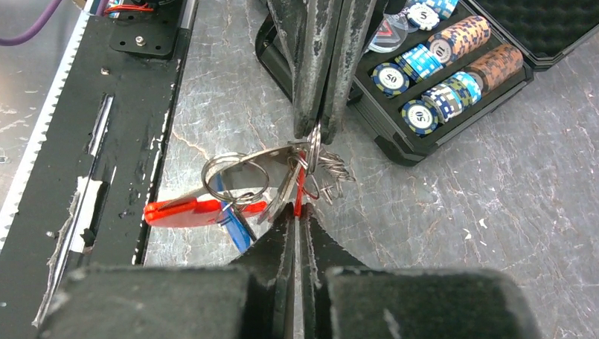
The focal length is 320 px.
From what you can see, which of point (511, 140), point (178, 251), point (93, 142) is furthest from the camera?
point (511, 140)

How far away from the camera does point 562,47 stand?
375 mm

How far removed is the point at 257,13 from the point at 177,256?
321 millimetres

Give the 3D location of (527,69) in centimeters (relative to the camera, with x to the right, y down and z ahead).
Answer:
(27.0, -11.8, 37.6)

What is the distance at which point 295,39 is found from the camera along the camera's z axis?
4.77 inches

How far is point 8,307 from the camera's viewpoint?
269 millimetres

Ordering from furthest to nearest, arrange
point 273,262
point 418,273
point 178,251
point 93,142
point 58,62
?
point 58,62, point 93,142, point 178,251, point 273,262, point 418,273

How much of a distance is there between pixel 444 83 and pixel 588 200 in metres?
0.237

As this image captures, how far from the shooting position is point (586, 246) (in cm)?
35.8

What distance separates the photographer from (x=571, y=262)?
0.349 metres

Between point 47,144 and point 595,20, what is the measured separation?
0.614m

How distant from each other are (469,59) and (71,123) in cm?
44.3

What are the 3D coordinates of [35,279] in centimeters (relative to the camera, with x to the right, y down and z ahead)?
(-23.0, 9.6, 27.9)

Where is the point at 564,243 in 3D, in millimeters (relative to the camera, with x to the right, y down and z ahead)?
(299, 84, 357)

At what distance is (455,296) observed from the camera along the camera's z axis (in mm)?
31

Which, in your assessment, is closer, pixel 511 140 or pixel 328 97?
pixel 328 97

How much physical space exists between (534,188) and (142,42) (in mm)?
492

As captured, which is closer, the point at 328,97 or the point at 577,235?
the point at 328,97

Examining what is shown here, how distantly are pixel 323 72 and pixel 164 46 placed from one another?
13.75 inches

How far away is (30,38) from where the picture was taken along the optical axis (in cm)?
34.5

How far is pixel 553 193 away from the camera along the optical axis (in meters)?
0.379

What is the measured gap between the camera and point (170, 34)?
0.383 metres

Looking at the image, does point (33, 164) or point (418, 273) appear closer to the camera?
point (418, 273)
